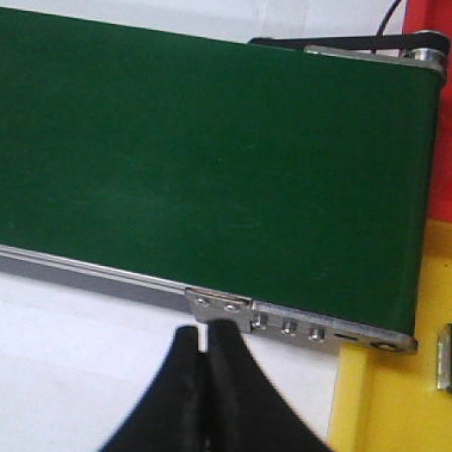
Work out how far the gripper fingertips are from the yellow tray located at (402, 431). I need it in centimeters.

24.2

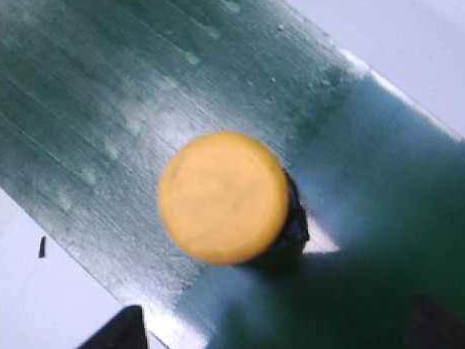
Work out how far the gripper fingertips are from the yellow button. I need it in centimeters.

4.5

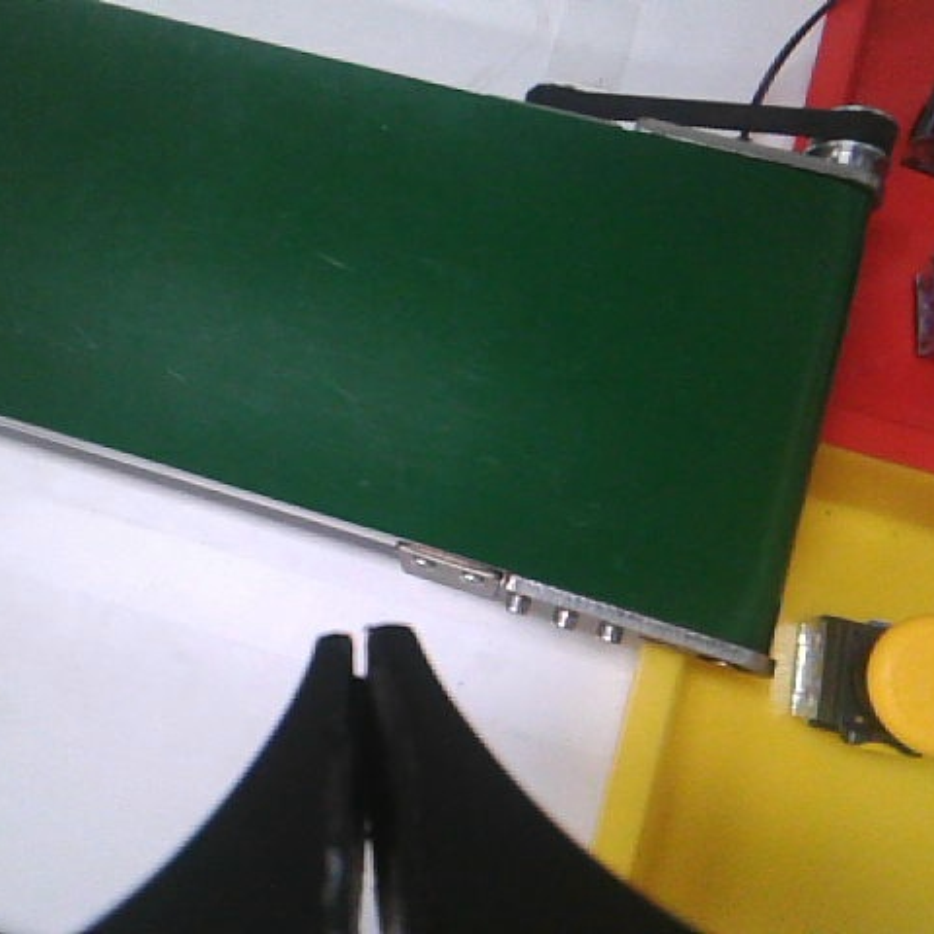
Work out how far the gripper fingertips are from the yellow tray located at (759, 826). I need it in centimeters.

25.9

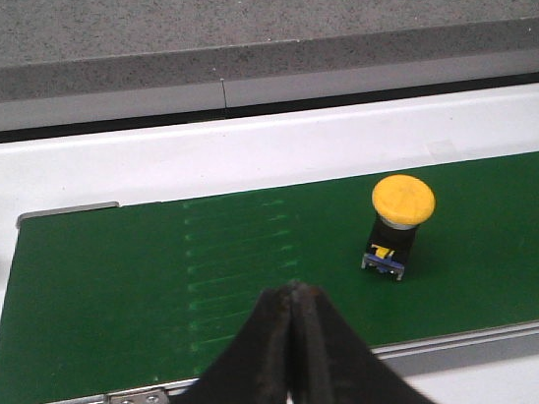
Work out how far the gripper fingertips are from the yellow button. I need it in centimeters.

21.0

